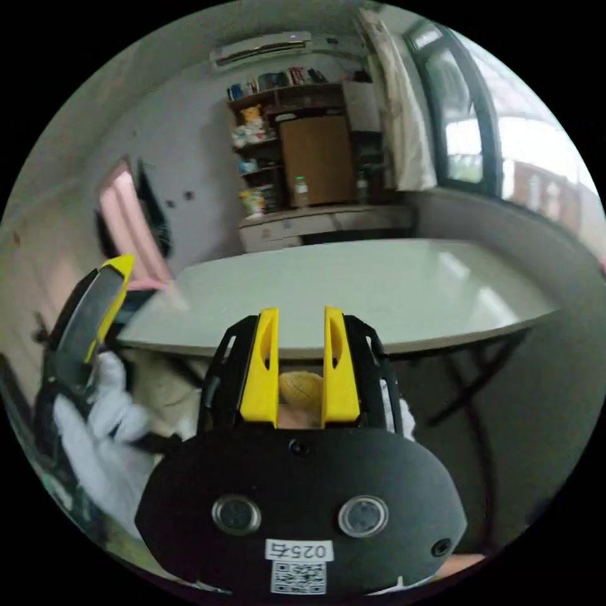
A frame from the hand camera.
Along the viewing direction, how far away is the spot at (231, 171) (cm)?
~143 centimetres.

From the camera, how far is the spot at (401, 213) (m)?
~1.16 metres.

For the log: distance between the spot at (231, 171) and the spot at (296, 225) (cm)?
~104 centimetres.

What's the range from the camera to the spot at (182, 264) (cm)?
~208 centimetres.

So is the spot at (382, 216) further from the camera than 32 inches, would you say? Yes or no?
Yes.

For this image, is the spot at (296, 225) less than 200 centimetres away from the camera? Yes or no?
Yes.

